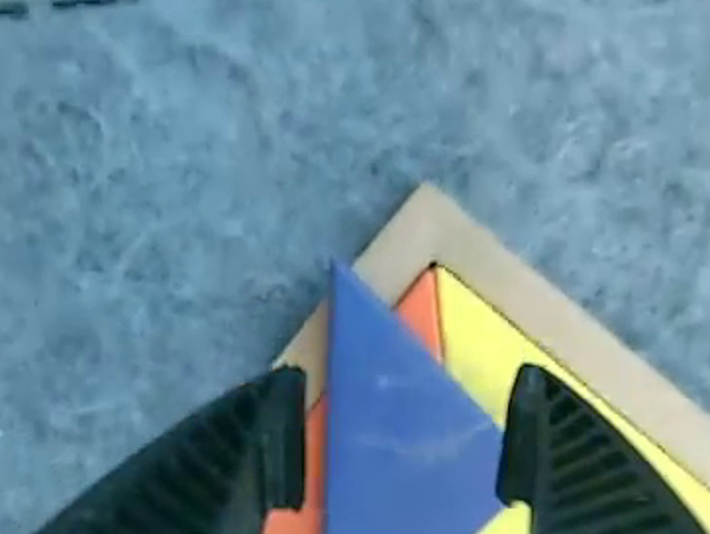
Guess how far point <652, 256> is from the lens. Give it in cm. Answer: 18 cm
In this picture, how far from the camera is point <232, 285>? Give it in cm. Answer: 17 cm
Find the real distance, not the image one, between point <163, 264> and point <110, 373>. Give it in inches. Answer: 1 in
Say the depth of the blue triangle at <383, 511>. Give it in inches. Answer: 7 in
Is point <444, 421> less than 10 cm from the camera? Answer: Nope
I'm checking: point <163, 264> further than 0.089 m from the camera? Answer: Yep
